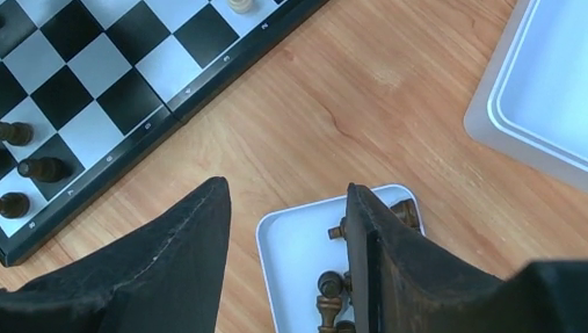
(1) How much distance lies between pixel (x=550, y=21) and pixel (x=197, y=38), point to point?
A. 131 millimetres B. 228 millimetres
Solution: B. 228 millimetres
(2) Can you tell how far pixel (x=291, y=317) is from the camera?
A. 71 millimetres B. 150 millimetres C. 316 millimetres D. 34 millimetres
Solution: C. 316 millimetres
(3) Work out how far pixel (x=197, y=38) is from the camera's viewpoint.
A. 315 millimetres B. 503 millimetres
Solution: A. 315 millimetres
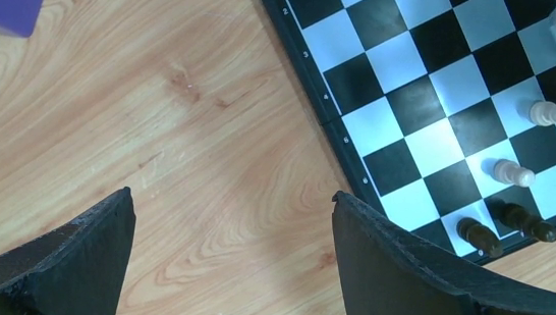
(4) How much distance lies between pixel (x=486, y=60) and pixel (x=24, y=264), point to point?
A. 547 millimetres B. 979 millimetres C. 306 millimetres
Solution: C. 306 millimetres
(5) Can you tell how far pixel (x=316, y=157) is from the camera?
A. 328 millimetres B. 507 millimetres
Solution: A. 328 millimetres
(6) Work out how far pixel (x=439, y=168) is from the camera's viewpoint.
A. 82 millimetres B. 623 millimetres C. 316 millimetres D. 161 millimetres
Solution: C. 316 millimetres
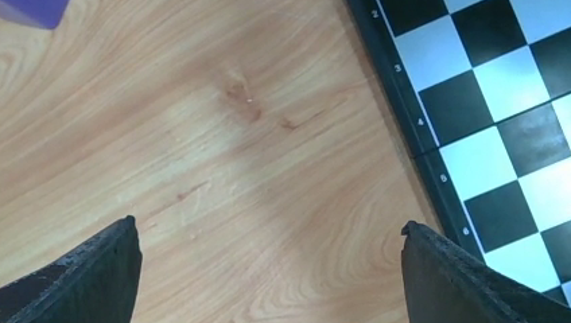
(7) How much distance lies between pixel (x=58, y=283) and pixel (x=16, y=209), point to point?
A. 486 millimetres B. 282 millimetres
Solution: B. 282 millimetres
(8) Can you tell how far pixel (x=361, y=232) is from the camera?
A. 1564 millimetres B. 729 millimetres C. 3355 millimetres D. 340 millimetres
Solution: D. 340 millimetres
(9) Work out how far pixel (x=327, y=253) is from the camera's viewpoint.
A. 103 millimetres B. 622 millimetres C. 342 millimetres D. 188 millimetres
Solution: C. 342 millimetres
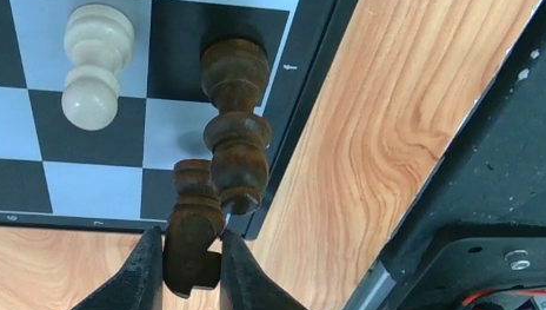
(10) How much distance lies between pixel (x=304, y=278) and pixel (x=408, y=133), point to point?
A. 999 millimetres B. 242 millimetres C. 119 millimetres D. 492 millimetres
Solution: C. 119 millimetres
(11) Can you tell how far pixel (x=408, y=133) is from the camera?
A. 114 millimetres B. 187 millimetres
Solution: B. 187 millimetres
(12) Work out how far pixel (x=190, y=301) is from the camera's viewpoint.
A. 886 millimetres B. 289 millimetres C. 1551 millimetres D. 506 millimetres
Solution: B. 289 millimetres
